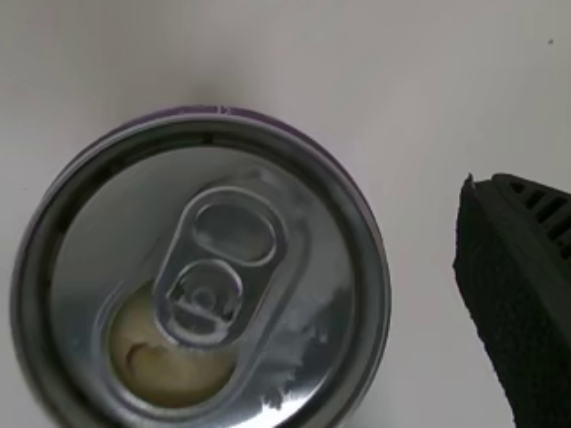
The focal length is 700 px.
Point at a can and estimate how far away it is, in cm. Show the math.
Position in the image: (201, 304)
Edges: (43, 202), (364, 391)
Size in pixels = √((364 − 43)² + (391 − 202)²) = 373 px
Real size ≈ 5.5 cm
Distance = focal length × real size / size in pixels = 700 × 5.5 / 373 = 10.3 cm
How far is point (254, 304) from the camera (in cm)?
10.1
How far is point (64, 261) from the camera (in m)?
0.099
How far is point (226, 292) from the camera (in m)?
0.101
